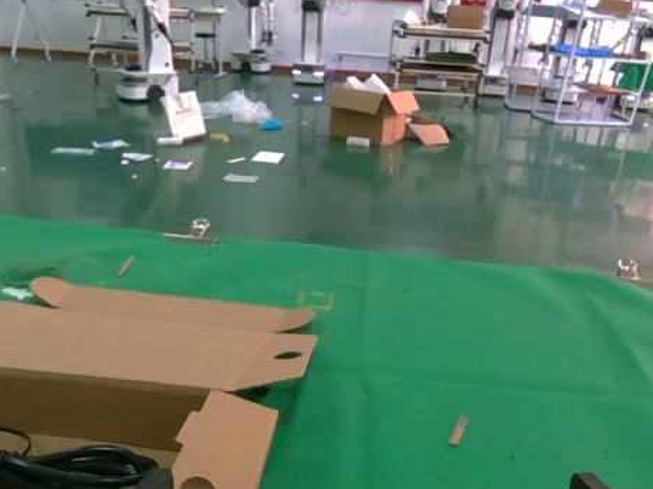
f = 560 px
Q: Estimate depth: pixel [102, 316].
A: 0.54 meters
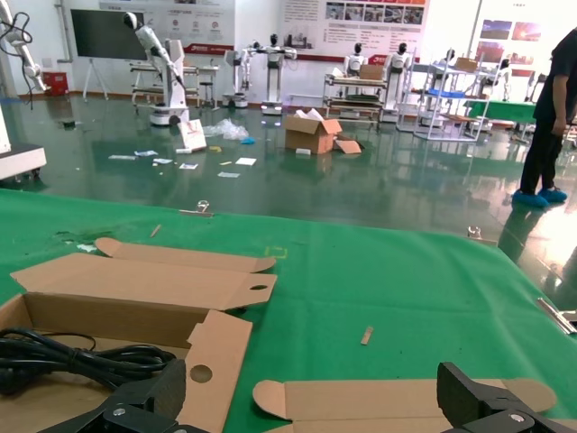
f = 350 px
Q: Estimate depth: pixel [136, 67].
A: 5.38 meters
